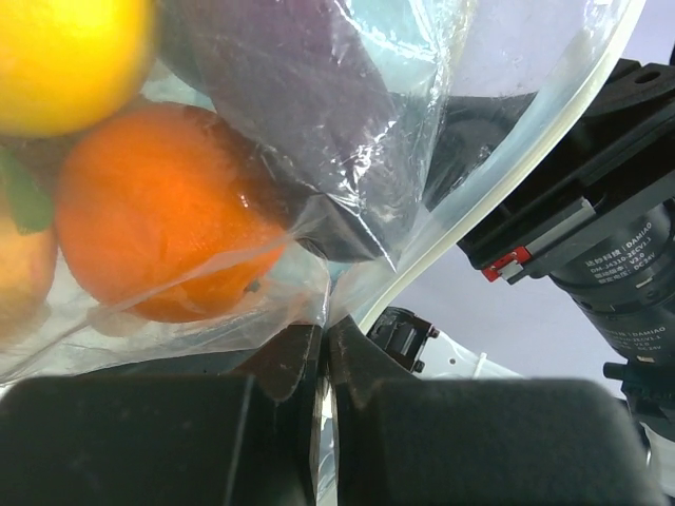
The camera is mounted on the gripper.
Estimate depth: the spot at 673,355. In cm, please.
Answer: Looks like 20.9 centimeters.
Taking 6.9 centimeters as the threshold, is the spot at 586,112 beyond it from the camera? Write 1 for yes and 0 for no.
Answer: 1
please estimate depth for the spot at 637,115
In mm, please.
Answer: It's about 154 millimeters away.
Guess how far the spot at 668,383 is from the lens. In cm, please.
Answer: Depth: 22.2 centimeters.
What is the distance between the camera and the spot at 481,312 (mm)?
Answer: Somewhere near 783 millimeters.
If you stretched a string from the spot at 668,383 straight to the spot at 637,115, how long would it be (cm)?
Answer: roughly 15.5 centimeters
